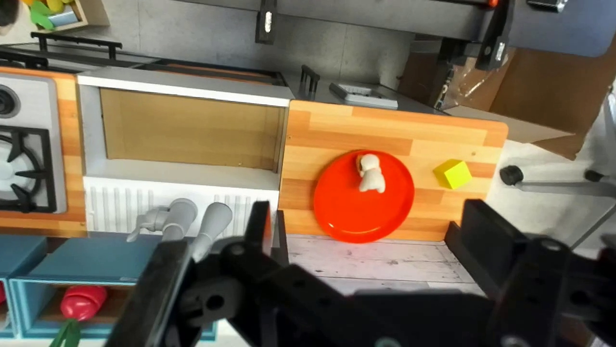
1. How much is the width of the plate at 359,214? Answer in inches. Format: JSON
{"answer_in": 7.3}
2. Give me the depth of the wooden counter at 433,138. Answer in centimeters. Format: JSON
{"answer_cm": 65.0}
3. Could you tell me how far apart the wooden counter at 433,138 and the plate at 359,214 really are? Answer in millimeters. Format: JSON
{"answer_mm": 196}
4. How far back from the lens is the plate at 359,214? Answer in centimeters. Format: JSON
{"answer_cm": 65.5}
